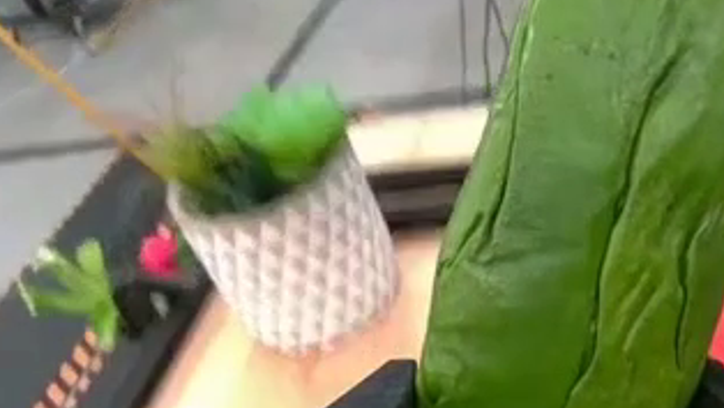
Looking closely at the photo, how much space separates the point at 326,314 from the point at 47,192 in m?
2.699

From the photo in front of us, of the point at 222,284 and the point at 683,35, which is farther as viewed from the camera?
the point at 222,284

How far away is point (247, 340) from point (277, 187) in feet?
0.504

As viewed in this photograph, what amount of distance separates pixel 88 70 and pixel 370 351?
12.188 ft

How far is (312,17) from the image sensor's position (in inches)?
143.30

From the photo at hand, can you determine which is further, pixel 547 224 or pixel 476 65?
pixel 476 65

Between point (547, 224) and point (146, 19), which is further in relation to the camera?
point (146, 19)

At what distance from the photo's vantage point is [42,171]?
3.148 m

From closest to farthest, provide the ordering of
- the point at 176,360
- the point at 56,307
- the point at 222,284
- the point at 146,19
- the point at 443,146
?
the point at 222,284, the point at 176,360, the point at 443,146, the point at 56,307, the point at 146,19

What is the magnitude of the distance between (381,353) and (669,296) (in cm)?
45.6

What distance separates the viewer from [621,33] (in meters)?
0.081

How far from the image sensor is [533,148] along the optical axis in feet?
0.283

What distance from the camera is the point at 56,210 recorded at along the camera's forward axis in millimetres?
2839

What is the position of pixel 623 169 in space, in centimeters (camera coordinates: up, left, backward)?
(0.4, -2.9, -8.1)

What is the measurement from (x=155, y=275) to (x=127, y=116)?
2.853m

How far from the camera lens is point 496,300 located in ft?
0.287

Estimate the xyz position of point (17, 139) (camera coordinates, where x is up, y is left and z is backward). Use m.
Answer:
(0.263, 1.451, -3.487)

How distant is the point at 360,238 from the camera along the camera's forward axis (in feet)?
1.726

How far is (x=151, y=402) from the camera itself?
56.5 cm

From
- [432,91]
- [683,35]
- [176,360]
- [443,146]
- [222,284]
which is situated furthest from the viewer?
[432,91]

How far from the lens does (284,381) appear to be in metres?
0.538

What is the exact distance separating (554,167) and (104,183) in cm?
294.6

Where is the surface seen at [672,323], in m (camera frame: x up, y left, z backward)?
(-0.014, -0.036, -0.082)
